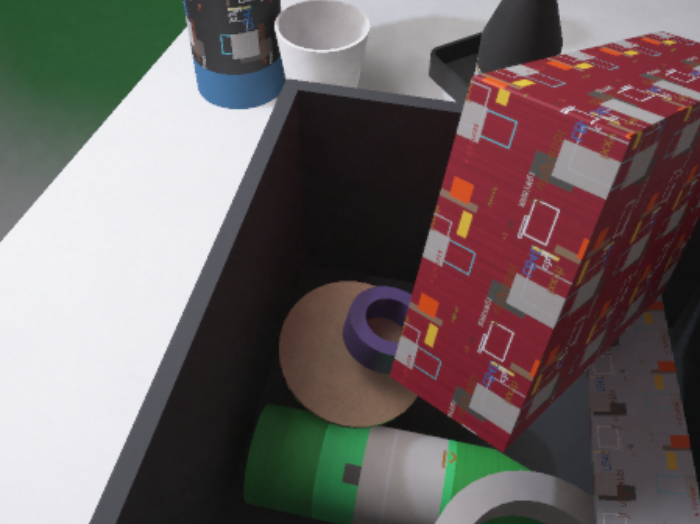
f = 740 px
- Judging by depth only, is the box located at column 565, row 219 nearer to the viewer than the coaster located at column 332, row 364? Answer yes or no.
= yes
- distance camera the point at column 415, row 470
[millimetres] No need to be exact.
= 411
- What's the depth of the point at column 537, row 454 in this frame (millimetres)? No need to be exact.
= 483
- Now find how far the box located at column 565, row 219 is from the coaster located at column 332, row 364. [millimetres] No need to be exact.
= 215
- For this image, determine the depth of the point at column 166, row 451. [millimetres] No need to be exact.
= 324
